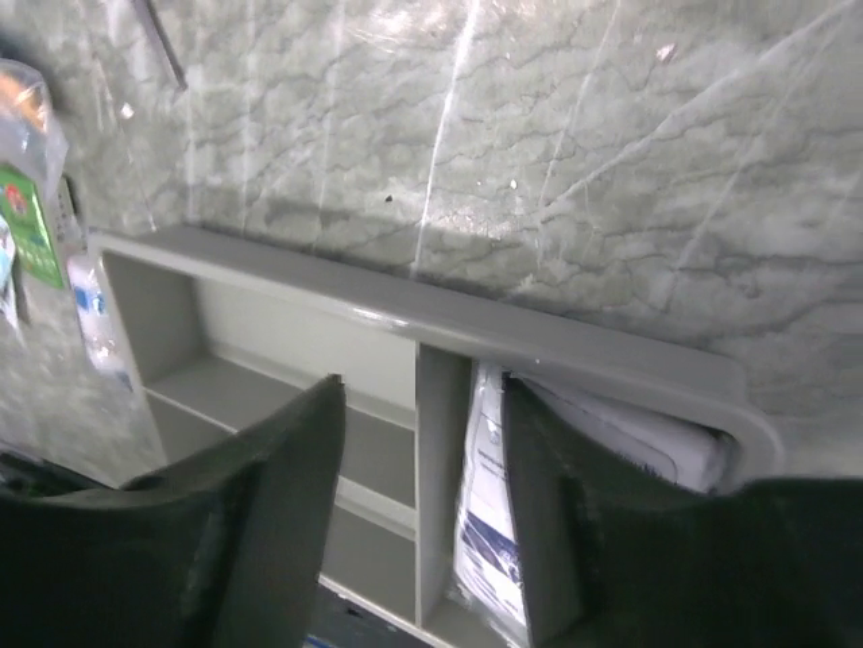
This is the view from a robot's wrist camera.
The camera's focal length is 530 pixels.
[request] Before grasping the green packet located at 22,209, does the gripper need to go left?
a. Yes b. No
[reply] a. Yes
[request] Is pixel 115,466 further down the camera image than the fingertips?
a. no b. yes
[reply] b. yes
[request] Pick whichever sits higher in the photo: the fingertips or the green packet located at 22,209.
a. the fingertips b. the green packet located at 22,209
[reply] b. the green packet located at 22,209
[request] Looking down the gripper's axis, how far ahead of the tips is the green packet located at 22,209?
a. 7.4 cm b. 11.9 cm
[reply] b. 11.9 cm
